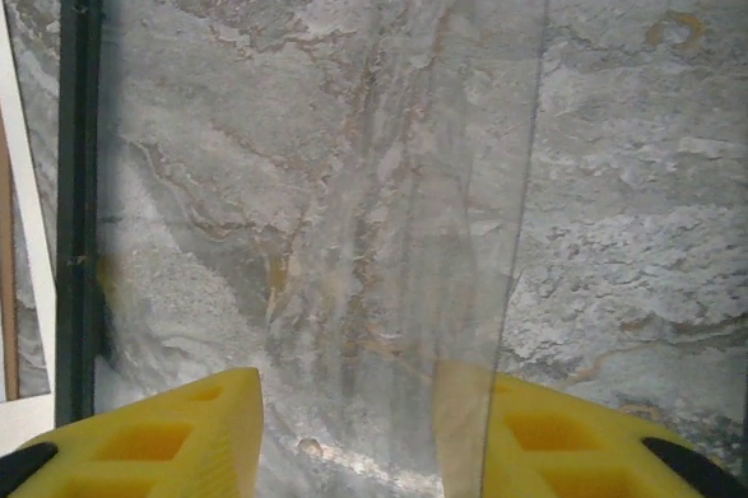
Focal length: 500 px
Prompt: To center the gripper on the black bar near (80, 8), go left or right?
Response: left

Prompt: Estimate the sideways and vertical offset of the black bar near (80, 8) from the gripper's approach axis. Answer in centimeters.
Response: left 14.8 cm, up 5.1 cm

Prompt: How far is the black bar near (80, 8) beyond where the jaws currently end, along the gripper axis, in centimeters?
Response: ~23.0 cm

